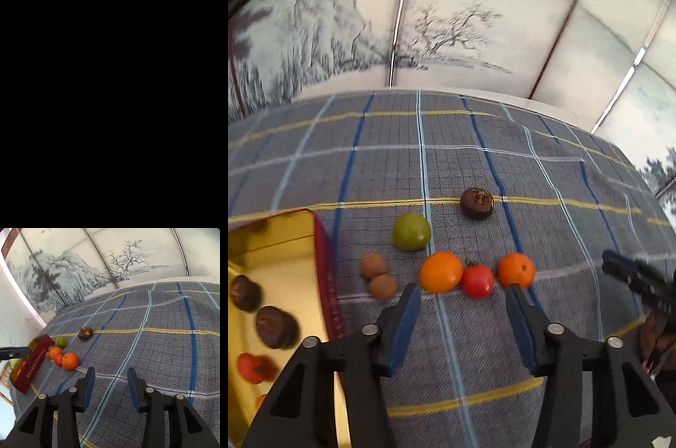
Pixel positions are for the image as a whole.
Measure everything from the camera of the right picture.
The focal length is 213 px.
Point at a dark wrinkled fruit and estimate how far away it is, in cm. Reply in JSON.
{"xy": [477, 204], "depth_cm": 23.6}
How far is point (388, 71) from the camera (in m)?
0.45
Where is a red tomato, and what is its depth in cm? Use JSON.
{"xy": [478, 281], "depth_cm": 18.5}
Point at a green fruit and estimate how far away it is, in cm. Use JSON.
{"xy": [412, 231], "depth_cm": 18.9}
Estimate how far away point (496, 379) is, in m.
0.16
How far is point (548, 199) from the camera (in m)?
0.30
